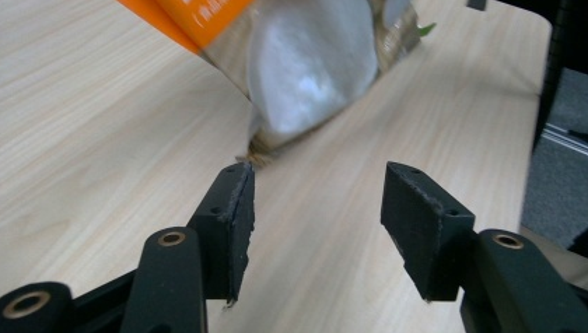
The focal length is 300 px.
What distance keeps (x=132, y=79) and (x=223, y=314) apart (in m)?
0.195

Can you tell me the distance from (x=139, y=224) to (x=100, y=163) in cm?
5.6

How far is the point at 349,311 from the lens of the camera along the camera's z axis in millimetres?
159

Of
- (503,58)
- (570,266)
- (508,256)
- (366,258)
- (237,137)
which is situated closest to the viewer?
(508,256)

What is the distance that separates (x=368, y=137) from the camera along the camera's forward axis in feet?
0.747

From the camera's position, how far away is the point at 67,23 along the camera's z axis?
0.277 m

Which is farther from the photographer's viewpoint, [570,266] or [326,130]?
[570,266]

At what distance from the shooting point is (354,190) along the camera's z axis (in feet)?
0.659

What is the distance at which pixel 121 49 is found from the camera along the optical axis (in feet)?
0.858

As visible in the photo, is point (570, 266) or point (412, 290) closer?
point (412, 290)

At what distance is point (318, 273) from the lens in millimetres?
169

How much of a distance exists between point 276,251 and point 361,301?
0.054 m

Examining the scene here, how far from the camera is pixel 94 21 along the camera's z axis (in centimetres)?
28.1

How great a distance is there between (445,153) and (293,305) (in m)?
0.155

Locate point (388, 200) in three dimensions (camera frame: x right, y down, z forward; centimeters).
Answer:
(3.1, 1.1, 10.0)

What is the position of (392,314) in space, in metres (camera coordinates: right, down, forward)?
(0.052, 0.078, 0.160)

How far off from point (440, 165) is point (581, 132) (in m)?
1.364

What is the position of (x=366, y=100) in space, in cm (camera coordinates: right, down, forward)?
(5.9, -5.5, 25.0)

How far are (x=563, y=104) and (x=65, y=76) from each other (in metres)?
1.632

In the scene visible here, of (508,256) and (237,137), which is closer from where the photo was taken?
(508,256)

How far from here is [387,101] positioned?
0.251 m

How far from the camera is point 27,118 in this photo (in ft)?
0.697

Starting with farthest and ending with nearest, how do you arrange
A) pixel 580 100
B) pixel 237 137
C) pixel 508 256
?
pixel 580 100 > pixel 237 137 > pixel 508 256
